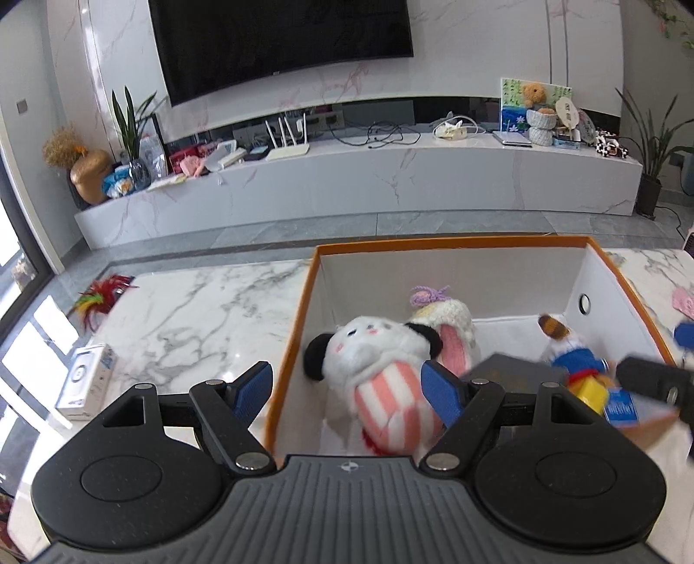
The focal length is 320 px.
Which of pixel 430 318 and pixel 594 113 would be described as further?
pixel 594 113

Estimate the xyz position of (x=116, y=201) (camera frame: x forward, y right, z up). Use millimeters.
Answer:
(1504, -1374, 527)

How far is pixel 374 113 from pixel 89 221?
1907mm

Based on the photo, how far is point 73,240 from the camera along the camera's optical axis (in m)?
1.712

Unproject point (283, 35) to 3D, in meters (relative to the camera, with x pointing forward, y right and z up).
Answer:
(1.059, -0.282, 1.099)

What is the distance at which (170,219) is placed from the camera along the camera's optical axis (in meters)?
1.560

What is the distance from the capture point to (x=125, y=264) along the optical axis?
4.979 feet

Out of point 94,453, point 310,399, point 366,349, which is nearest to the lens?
point 94,453

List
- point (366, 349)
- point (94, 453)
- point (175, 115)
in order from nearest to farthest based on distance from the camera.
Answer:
1. point (94, 453)
2. point (366, 349)
3. point (175, 115)

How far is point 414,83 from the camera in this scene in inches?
48.94

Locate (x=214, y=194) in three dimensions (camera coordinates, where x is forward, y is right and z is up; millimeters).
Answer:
(1445, -655, 470)

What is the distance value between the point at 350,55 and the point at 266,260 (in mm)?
953

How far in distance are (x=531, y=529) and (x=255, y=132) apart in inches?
67.46

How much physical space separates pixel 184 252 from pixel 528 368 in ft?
5.235

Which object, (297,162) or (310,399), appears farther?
(297,162)

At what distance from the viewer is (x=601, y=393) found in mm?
156

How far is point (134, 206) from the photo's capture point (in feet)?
4.989

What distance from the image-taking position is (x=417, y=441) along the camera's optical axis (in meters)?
0.181

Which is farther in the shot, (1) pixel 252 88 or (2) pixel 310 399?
(1) pixel 252 88

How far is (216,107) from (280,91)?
36.3 centimetres

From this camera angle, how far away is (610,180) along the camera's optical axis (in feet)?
3.691

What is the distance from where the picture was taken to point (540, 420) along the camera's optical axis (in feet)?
0.230

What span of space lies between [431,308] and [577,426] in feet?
0.743
